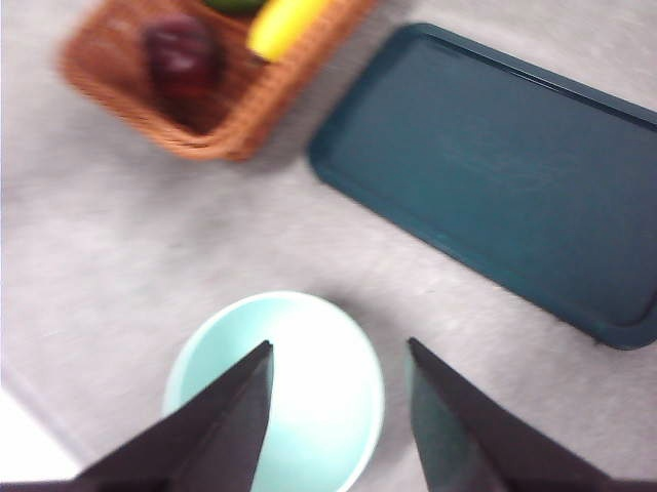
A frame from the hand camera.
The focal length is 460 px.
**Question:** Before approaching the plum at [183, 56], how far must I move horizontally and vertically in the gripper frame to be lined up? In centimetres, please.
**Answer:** 11.6 cm left, 7.8 cm up

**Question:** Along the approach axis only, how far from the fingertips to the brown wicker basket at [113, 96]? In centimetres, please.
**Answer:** 25.8 cm

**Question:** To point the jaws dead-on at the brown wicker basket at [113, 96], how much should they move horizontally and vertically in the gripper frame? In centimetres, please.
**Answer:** 16.6 cm left, 5.0 cm up

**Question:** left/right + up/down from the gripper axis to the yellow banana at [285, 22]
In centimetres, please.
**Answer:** 3.9 cm left, 10.2 cm up

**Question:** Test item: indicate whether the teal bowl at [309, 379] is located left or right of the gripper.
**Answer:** left

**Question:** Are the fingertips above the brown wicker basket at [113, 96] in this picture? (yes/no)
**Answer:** no

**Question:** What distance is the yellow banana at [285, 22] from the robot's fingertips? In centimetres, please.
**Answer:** 30.6 cm

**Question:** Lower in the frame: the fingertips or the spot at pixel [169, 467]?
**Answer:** the spot at pixel [169, 467]

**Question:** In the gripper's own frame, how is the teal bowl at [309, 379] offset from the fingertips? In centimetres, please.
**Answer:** 1.9 cm left, 12.2 cm down, 14.9 cm forward

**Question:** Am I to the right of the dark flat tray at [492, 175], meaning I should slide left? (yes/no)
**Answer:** no

